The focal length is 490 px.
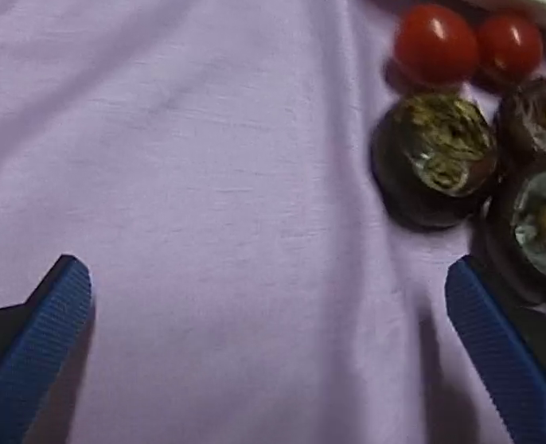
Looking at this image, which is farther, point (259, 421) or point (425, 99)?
point (425, 99)

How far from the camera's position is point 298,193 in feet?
0.475

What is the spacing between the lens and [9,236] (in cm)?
13.1

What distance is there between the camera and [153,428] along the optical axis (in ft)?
0.377

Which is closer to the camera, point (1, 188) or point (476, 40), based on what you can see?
point (1, 188)

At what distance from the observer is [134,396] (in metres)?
0.118

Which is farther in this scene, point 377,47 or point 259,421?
point 377,47

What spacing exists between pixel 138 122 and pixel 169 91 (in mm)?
16

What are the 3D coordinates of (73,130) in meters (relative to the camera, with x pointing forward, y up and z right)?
(0.147, 0.028, -0.064)

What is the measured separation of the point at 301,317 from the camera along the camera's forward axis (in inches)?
5.13

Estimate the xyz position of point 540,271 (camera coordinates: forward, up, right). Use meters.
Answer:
(0.126, -0.017, 0.076)

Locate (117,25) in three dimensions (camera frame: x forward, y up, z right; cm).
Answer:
(16.9, 7.3, -6.0)

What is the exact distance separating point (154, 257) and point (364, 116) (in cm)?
8.2

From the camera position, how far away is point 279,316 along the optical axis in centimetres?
13.0

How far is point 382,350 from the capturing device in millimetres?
127

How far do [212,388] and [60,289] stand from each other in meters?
0.046

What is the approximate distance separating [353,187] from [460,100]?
0.043 metres

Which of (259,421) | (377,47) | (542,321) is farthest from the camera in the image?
(377,47)

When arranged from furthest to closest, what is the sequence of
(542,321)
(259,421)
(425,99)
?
(425,99) → (259,421) → (542,321)

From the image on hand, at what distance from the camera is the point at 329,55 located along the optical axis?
16.8 centimetres

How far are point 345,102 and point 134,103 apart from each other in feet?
0.233

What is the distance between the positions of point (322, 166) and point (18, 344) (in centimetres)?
10.1

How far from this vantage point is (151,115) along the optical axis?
0.152 metres
